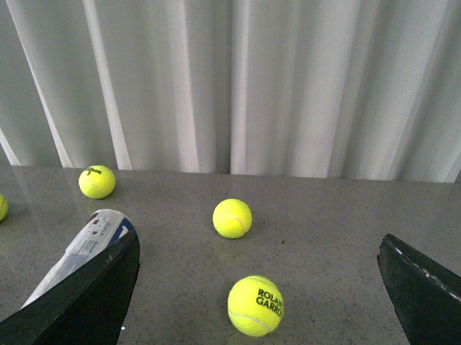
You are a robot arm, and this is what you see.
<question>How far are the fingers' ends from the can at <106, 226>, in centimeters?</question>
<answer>37.5</answer>
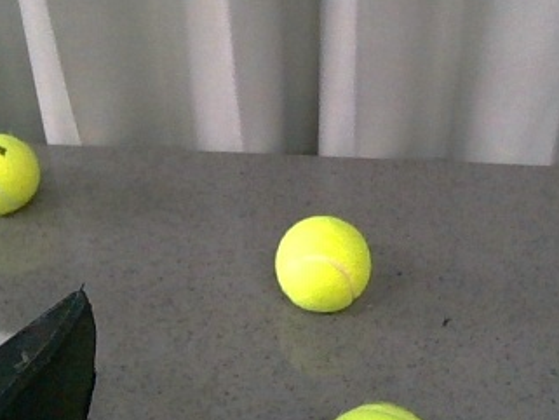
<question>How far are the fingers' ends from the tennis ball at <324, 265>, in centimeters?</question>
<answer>36.8</answer>
